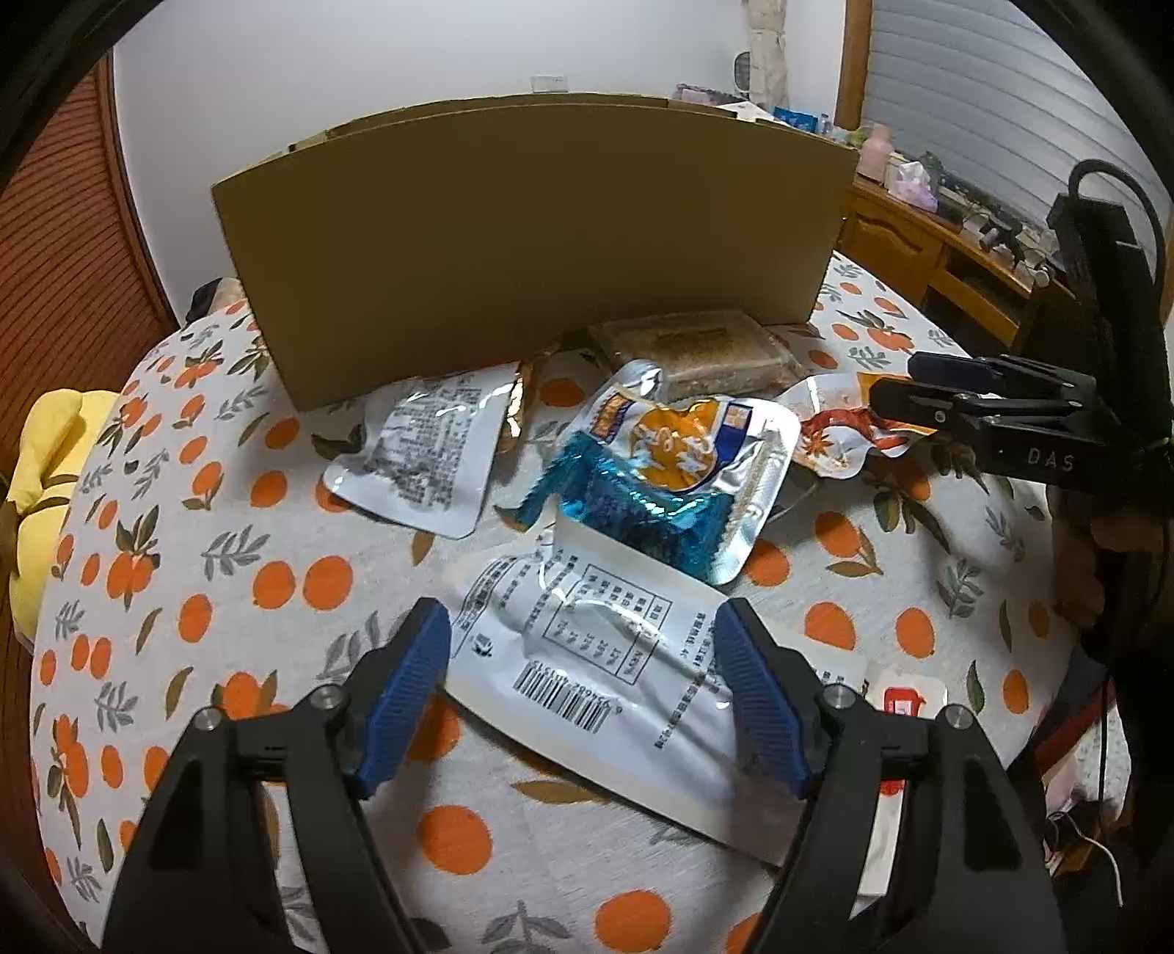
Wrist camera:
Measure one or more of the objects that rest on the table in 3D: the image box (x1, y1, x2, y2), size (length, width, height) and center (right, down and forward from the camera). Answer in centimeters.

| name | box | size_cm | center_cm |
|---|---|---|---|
| white snack packet | [323, 363, 519, 539] | [6.5, 6.4, 2.1] | [-6.4, -1.6, 16.5] |

